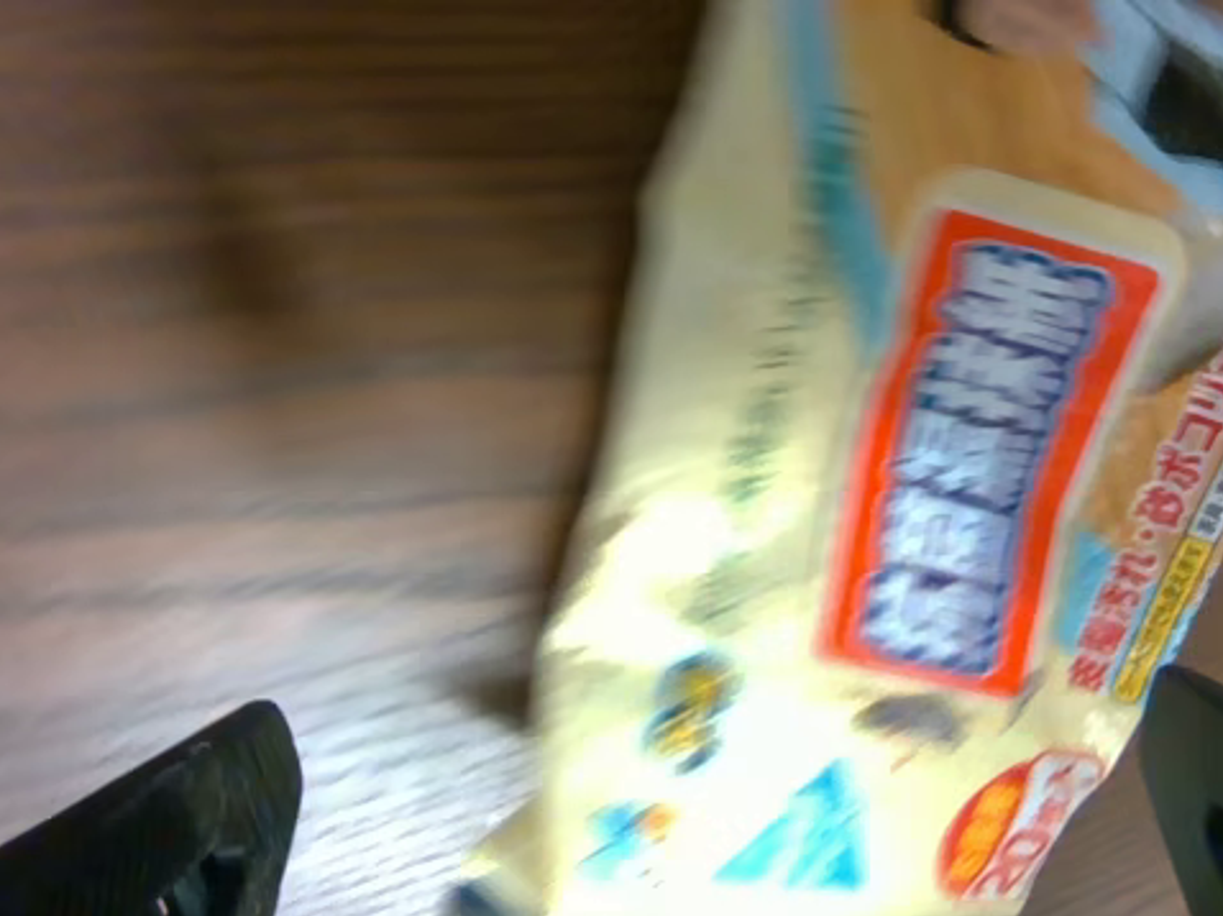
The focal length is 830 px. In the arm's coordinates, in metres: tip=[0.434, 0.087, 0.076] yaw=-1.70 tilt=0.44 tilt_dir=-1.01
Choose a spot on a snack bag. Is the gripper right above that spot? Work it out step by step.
Snack bag: pixel (981, 323)
Going straight down, the gripper lands at: (588, 603)
Gap right in the picture ≈ 0.066 m
Gap up in the picture ≈ 0.050 m
Picture right, in the arm's axes = (cos(yaw), sin(yaw)) = (cos(-1.70), sin(-1.70)) = (-0.129, -0.992)
Picture up, in the arm's axes = (-sin(yaw), cos(yaw)) = (0.992, -0.129)
Move = gap right · picture right + gap up · picture up = 0.066 · (-0.129, -0.992) + 0.050 · (0.992, -0.129) = (0.041, -0.072) m
Goal = tip + move = (0.434, 0.087) + (0.041, -0.072) = (0.475, 0.015) m
Length of the move = √(0.041² + (-0.072)²) = 0.083 m
Lined up (within 0.02 m)? 0.083 ≥ 0.02, so no
